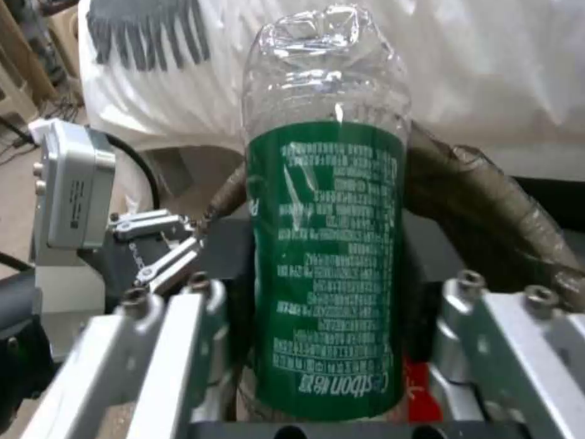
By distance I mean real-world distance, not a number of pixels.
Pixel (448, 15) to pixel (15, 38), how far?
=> 3.00 m
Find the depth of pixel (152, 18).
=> 0.69 m
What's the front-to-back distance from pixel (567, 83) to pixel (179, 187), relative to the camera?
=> 0.74 m
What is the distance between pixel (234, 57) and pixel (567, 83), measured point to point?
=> 0.51 m
